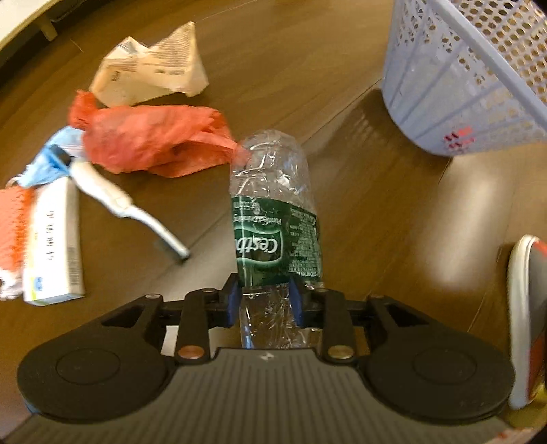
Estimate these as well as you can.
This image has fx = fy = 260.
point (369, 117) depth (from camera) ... 25.5 centimeters
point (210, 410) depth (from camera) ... 4.4 centimeters
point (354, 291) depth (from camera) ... 20.6 centimeters
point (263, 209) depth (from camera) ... 14.4 centimeters
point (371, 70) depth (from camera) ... 28.2 centimeters
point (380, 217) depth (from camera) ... 22.5 centimeters
